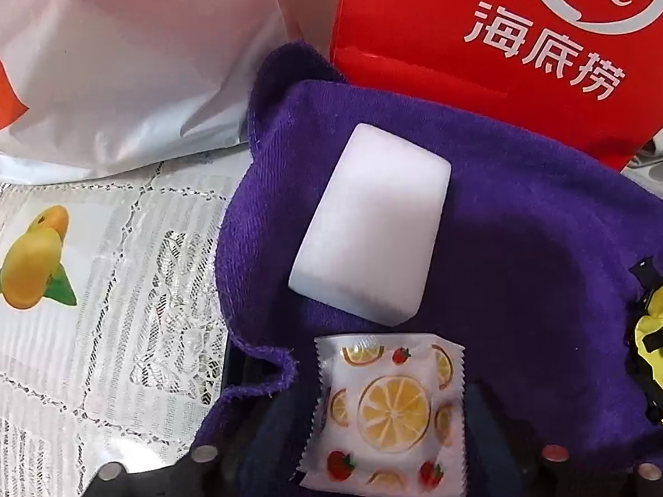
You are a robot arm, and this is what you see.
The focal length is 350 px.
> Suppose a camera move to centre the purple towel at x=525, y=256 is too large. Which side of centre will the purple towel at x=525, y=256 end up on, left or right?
left
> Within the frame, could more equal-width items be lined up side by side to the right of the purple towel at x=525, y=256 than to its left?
no
